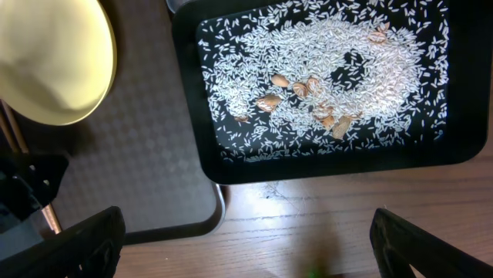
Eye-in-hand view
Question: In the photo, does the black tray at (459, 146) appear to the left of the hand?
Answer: No.

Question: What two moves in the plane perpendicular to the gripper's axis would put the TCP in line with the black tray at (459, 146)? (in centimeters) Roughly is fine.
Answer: 22 centimeters right and 4 centimeters down.

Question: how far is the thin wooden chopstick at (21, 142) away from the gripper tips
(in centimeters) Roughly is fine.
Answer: Around 40 centimeters.

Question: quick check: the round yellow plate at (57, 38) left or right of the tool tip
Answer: Left.

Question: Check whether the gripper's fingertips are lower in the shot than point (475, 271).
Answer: No.

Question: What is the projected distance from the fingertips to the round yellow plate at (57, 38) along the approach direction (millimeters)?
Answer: Around 249 millimeters.

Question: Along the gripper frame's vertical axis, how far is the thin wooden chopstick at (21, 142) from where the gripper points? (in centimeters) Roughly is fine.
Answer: 8 centimeters down.

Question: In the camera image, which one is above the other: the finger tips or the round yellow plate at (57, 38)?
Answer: The round yellow plate at (57, 38).

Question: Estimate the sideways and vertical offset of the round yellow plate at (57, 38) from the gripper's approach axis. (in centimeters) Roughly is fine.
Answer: 23 centimeters left and 6 centimeters up.

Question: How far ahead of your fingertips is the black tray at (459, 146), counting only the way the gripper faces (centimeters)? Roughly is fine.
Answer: Around 15 centimeters.

